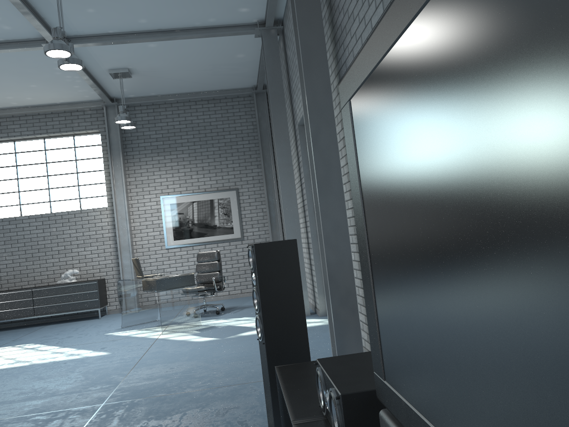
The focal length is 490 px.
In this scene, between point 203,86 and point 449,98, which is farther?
point 203,86

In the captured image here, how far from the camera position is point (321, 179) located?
3743mm

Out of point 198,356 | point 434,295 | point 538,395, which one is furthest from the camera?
point 198,356

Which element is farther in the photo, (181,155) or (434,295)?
(181,155)

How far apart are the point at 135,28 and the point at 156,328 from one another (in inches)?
160

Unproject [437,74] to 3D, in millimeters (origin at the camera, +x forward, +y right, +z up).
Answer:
(642, 199, 181)

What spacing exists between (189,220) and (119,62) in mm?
3180

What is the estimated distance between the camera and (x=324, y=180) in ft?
12.3

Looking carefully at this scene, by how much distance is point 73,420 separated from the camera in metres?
3.32

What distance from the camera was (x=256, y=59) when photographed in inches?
319

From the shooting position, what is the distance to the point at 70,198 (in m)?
9.48

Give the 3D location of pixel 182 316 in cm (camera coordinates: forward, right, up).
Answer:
(651, -135, -136)

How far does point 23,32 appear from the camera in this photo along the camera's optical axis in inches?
245

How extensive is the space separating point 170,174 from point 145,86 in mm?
1702

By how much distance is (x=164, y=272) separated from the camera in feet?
30.8

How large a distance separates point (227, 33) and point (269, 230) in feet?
12.7

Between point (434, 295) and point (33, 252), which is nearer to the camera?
point (434, 295)

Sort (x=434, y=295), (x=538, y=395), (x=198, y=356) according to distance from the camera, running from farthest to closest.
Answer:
(x=198, y=356) > (x=434, y=295) > (x=538, y=395)

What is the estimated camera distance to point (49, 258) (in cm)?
919

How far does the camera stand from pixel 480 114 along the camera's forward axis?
1.79 ft

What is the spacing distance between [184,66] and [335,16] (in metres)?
4.75

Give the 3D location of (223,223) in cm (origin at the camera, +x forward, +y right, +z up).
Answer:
(952, -118, -19)

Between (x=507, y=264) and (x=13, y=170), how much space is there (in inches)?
411
